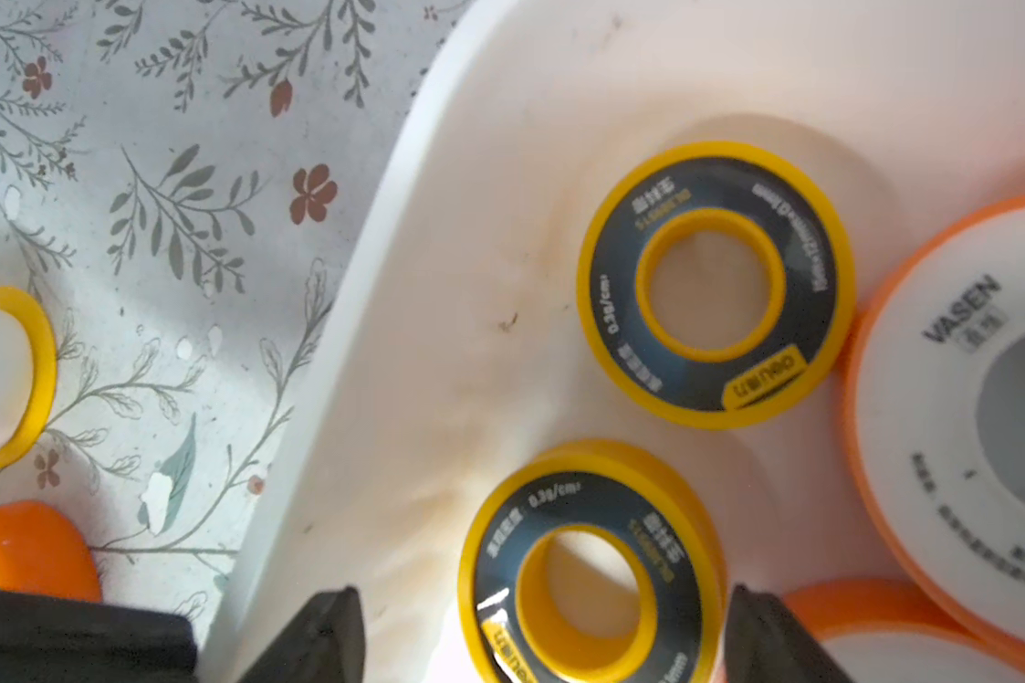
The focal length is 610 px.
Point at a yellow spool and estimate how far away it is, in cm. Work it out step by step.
Position in the image: (727, 189)
Edge pixels: (580, 285), (854, 285)
Size in pixels = 854 − 580 = 274 px
Real size ≈ 5.3 cm
Distance from the camera = focal length × real size / size in pixels = 610 × 5.3 / 274 = 11.8 cm
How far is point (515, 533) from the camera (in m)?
0.13
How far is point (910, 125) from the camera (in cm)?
12.3
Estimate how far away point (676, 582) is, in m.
0.12
